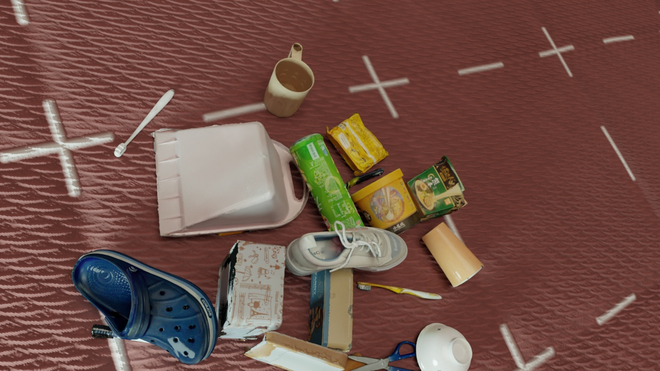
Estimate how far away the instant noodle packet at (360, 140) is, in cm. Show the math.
Opposite edges: (341, 122), (373, 166)
True size across the view: about 11.9 cm
Size in pixels = sqrt((373 - 341)^2 + (166 - 122)^2) = 54 px
Focal length: about 470 px
Depth = focal length * true size / size in pixels = 470 * 11.9 / 54 = 103.6 cm
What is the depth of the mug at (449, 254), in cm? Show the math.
Opposite edges: (432, 229), (470, 278)
True size across the view: about 13.2 cm
Size in pixels = sqrt((470 - 432)^2 + (278 - 229)^2) = 62 px
Depth = focal length * true size / size in pixels = 470 * 13.2 / 62 = 100.1 cm
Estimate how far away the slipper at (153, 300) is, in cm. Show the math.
Opposite edges: (71, 275), (217, 336)
True size across the view: about 24.0 cm
Size in pixels = sqrt((217 - 71)^2 + (336 - 275)^2) = 158 px
Depth = focal length * true size / size in pixels = 470 * 24.0 / 158 = 71.4 cm
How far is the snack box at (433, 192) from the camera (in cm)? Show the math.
Opposite edges: (426, 169), (449, 214)
True size across the view: about 10.8 cm
Size in pixels = sqrt((449 - 426)^2 + (214 - 169)^2) = 51 px
Depth = focal length * true size / size in pixels = 470 * 10.8 / 51 = 99.5 cm
